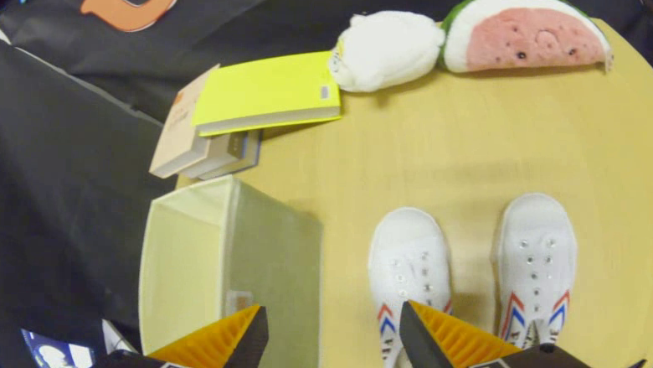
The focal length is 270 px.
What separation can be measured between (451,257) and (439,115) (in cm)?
22.5

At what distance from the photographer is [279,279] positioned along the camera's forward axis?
27.5 centimetres

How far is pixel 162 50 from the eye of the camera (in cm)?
54.9

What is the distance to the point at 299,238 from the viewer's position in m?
0.324

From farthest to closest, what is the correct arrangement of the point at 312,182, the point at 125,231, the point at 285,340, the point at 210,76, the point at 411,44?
the point at 125,231 → the point at 210,76 → the point at 312,182 → the point at 411,44 → the point at 285,340

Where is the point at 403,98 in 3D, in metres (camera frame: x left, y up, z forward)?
(-0.119, 0.156, 0.395)

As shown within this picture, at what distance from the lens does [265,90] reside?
0.439 metres

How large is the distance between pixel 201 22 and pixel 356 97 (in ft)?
1.481

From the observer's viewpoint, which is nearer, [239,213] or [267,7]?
[239,213]

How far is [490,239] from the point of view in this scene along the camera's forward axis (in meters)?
0.249

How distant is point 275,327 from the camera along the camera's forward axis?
243 mm

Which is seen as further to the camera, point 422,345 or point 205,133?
point 205,133

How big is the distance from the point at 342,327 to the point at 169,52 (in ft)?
2.675

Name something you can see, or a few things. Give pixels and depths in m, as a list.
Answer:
- pale green storage box (233, 267): 0.230 m
- watermelon-slice plush (525, 33): 0.209 m
- white plush toy (386, 49): 0.323 m

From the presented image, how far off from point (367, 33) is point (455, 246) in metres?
0.347

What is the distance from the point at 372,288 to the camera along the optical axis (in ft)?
0.905

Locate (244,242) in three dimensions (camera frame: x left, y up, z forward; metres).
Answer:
(0.081, -0.065, 0.250)

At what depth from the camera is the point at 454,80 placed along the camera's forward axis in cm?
36.6
